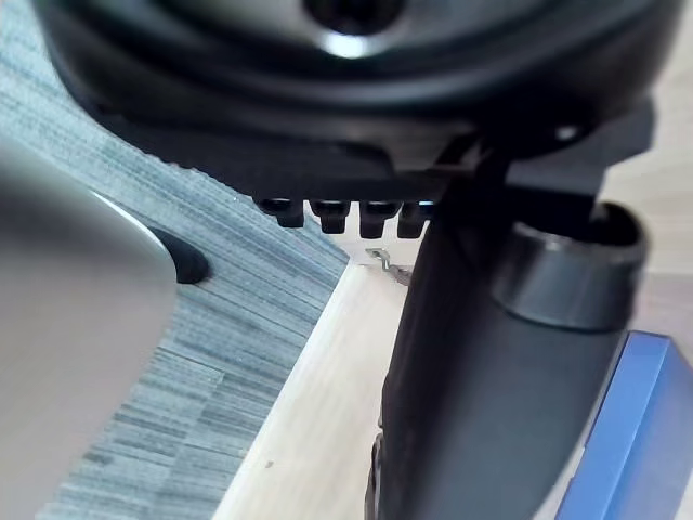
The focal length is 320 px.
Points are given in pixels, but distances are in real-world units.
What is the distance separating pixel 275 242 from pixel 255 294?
0.107m

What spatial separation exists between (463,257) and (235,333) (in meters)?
0.614

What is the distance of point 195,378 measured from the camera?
0.571 metres

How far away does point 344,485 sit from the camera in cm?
65.2

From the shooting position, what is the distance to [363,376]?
64.9 centimetres

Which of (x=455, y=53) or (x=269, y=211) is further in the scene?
(x=269, y=211)

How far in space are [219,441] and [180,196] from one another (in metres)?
0.446

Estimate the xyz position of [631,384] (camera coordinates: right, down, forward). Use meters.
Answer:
(0.281, 0.112, 0.329)

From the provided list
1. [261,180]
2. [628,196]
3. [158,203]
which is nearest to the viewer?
[261,180]

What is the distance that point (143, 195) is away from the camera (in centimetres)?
51.8

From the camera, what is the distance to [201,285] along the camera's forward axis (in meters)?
0.566

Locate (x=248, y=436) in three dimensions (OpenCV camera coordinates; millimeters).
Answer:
(-214, 309, 622)

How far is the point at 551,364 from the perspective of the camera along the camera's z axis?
4.0 cm

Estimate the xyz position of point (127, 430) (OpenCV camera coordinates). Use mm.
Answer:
(-381, 254, 526)

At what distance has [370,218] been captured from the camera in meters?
0.119

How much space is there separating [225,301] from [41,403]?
0.464m

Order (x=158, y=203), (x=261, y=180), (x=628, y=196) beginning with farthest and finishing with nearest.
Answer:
1. (x=158, y=203)
2. (x=628, y=196)
3. (x=261, y=180)

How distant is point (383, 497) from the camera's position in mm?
67

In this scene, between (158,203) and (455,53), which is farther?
(158,203)

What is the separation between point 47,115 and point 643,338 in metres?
0.814

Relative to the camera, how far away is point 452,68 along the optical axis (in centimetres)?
4.1

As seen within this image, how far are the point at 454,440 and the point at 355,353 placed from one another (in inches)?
23.86

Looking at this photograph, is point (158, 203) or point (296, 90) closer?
point (296, 90)
